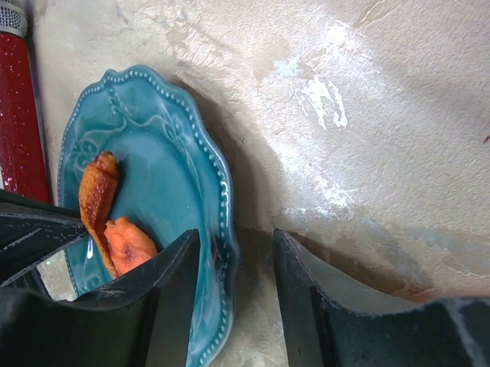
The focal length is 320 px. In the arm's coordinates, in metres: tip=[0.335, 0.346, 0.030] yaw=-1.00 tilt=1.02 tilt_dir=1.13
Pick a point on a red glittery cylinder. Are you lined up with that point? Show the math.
Red glittery cylinder: pixel (10, 121)
Where the gripper would land if lowered vertically: (235, 236)
Error right in the image ≈ -0.282 m
Error up in the image ≈ 0.085 m
Image right, in the arm's axes = (cos(yaw), sin(yaw)) = (cos(-1.00), sin(-1.00)) = (0.540, -0.841)
Image up, in the arm's axes = (-sin(yaw), cos(yaw)) = (0.841, 0.540)
Move = error right * image right + error up * image up = -0.282 * (0.540, -0.841) + 0.085 * (0.841, 0.540) = (-0.081, 0.283) m
Target = tip + move = (0.335, 0.346) + (-0.081, 0.283) = (0.254, 0.629) m
Distance to move = sqrt((-0.081)^2 + 0.283^2) = 0.294 m
Lined up (within 0.02 m)? 0.294 >= 0.02, so no
